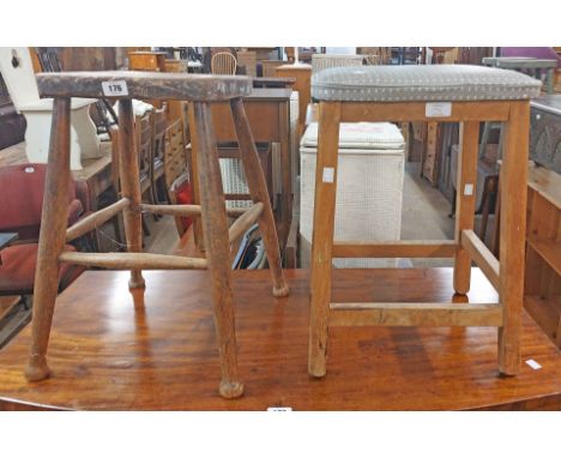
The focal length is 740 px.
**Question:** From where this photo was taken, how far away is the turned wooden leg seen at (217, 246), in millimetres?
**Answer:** 1076

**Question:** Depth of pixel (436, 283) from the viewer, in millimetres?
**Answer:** 1453

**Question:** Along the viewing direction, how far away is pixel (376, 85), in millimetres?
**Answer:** 1045

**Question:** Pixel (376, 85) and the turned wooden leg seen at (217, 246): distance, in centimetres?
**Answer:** 32.3

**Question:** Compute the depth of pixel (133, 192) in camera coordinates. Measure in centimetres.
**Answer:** 139.6

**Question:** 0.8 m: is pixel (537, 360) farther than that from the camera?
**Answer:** Yes.

